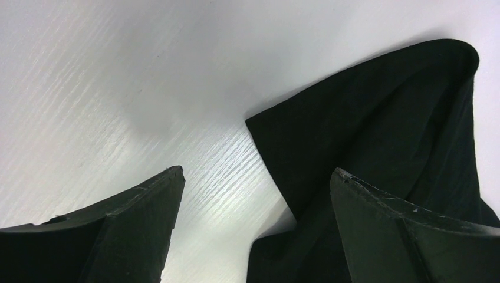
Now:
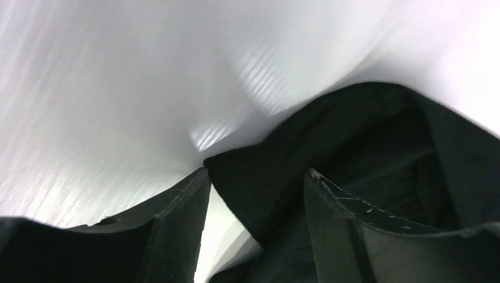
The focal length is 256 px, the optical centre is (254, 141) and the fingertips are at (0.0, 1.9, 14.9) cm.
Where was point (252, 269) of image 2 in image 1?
[288, 243]
